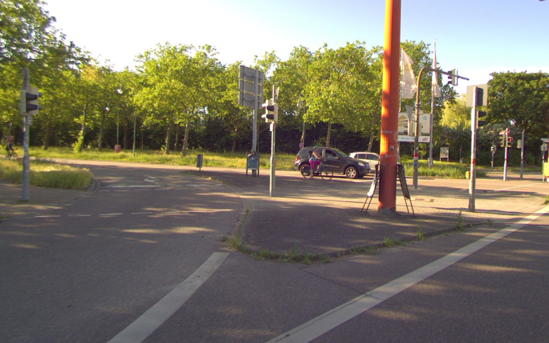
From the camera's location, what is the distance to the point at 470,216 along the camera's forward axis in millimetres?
9569

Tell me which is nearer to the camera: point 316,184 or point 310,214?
point 310,214

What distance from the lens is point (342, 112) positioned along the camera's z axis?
102 feet

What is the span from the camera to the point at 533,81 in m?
52.1

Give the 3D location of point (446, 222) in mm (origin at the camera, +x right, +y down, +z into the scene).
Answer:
(3806, 1081, 8370)

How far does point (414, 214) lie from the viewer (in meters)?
9.47

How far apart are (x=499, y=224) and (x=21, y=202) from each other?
11978 millimetres

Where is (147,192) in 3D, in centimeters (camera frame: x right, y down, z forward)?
(-422, 67, 1287)

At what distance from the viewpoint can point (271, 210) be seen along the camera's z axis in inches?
365

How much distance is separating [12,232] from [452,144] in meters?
59.7

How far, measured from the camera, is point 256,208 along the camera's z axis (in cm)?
975

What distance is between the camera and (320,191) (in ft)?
45.7

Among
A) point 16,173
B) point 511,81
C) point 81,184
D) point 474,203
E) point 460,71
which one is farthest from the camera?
point 511,81

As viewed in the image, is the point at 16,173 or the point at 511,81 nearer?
the point at 16,173

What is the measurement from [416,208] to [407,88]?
2323 centimetres

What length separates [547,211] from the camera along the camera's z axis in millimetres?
10566

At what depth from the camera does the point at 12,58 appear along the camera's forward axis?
2040cm

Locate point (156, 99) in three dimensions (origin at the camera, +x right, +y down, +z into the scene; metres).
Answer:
(-11.28, -6.63, 36.57)

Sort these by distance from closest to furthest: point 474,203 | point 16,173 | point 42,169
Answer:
1. point 474,203
2. point 16,173
3. point 42,169

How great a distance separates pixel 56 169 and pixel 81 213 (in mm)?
8918

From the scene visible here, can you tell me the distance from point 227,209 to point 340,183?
28.6 feet

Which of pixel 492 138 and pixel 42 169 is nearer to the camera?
pixel 42 169

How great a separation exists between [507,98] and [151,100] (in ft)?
169
